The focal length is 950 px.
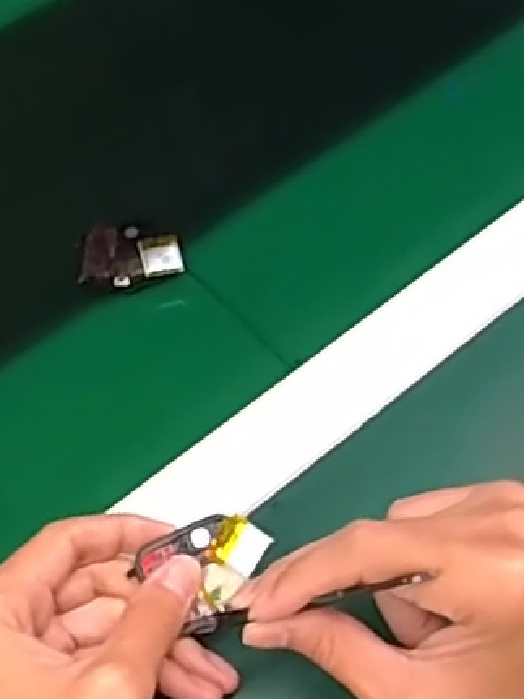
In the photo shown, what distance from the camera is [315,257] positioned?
1.671ft

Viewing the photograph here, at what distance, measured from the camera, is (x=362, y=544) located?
289 mm

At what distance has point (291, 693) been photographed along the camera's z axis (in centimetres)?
36.0

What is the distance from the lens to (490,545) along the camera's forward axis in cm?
28.9

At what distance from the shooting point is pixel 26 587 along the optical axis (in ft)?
1.062

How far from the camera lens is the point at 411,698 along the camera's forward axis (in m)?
0.297

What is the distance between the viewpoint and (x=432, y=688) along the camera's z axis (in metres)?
0.296

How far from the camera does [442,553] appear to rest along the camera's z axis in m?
0.283
